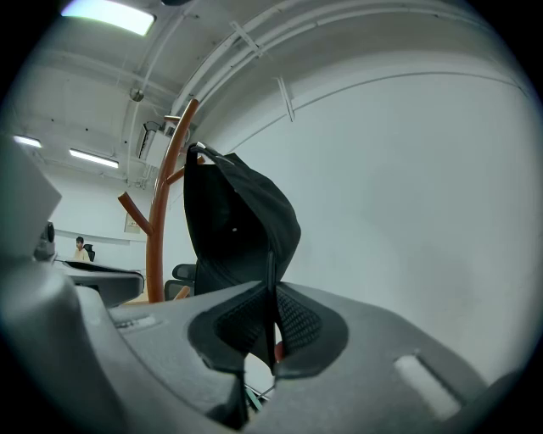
### Identify the one closer to the camera: the point at pixel (238,229) or the spot at pixel (381,213). Reply in plain English.
The nearer one is the point at pixel (238,229).

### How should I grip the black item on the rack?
Pinch it near the top where it hangs and lift it clear of the peg before pulling away.

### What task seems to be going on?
Hanging up or taking down a black fabric item

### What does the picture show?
A gripper is facing a black fabric item hanging on a brown wooden rack in a white-walled room with ceiling lights.

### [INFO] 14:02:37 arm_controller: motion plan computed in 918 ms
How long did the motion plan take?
The motion plan took 918 ms.

